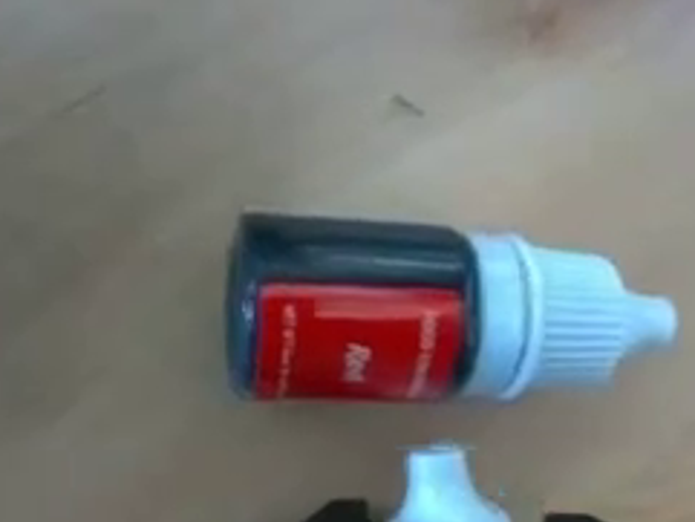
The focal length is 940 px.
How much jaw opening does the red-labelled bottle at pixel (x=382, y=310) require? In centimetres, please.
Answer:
I'd put it at 1.5 cm.
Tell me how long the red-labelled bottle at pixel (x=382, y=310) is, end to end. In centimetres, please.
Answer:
I'd put the red-labelled bottle at pixel (x=382, y=310) at 4.4 cm.
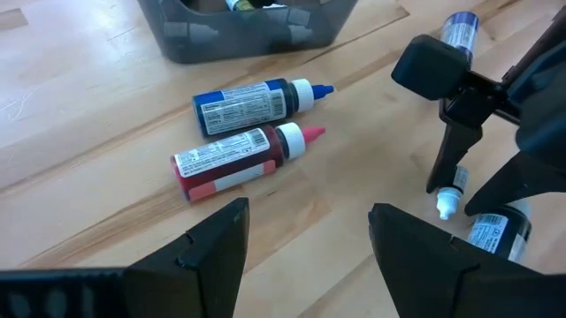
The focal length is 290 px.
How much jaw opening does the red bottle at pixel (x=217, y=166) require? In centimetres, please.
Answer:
I'd put it at 3.2 cm.
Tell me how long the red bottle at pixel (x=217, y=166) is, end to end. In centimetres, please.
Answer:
I'd put the red bottle at pixel (x=217, y=166) at 11.8 cm.
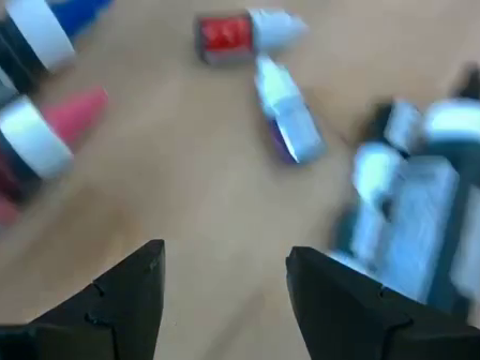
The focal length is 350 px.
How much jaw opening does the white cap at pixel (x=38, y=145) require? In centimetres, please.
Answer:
I'd put it at 1.5 cm.
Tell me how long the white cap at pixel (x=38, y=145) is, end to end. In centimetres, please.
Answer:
I'd put the white cap at pixel (x=38, y=145) at 3.1 cm.
